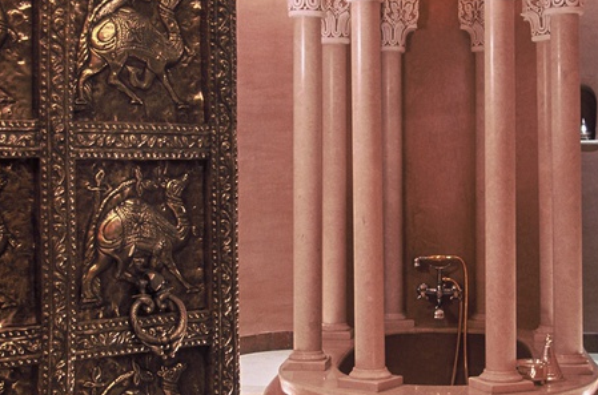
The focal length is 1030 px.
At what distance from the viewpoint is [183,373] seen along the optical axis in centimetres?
194

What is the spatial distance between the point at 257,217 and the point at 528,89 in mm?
2663

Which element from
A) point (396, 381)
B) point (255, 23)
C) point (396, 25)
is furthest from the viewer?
point (255, 23)

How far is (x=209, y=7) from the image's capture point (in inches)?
76.5

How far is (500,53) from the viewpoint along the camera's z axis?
5.71 m

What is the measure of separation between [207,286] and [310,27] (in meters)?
4.58

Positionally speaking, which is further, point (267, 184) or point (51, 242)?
point (267, 184)

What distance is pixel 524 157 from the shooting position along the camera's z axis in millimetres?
8400

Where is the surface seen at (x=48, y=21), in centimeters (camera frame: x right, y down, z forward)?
(-43, -30, 179)

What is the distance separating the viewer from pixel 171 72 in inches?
75.5

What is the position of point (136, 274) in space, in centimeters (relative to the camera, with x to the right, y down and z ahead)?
(-29, 14, 188)

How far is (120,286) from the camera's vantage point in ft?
6.16

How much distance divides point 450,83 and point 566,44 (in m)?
2.05

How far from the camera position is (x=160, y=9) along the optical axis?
1.91m

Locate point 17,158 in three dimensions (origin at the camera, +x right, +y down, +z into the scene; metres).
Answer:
(-0.48, -0.07, 1.78)

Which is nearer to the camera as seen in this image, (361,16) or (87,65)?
(87,65)

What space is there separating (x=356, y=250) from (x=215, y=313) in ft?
13.0

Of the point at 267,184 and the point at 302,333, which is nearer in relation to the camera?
the point at 302,333

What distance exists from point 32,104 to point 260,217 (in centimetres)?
760

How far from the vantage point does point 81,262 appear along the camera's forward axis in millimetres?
1838

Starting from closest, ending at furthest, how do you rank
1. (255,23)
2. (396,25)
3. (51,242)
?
(51,242), (396,25), (255,23)

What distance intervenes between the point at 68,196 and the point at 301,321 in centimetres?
459

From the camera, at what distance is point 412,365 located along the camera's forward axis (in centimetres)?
762
